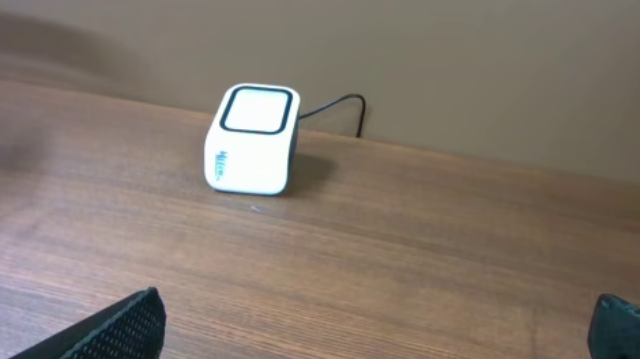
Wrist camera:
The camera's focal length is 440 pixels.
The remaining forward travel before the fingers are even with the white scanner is 36.9cm.
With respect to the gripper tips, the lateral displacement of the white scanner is 13.7cm to the left.
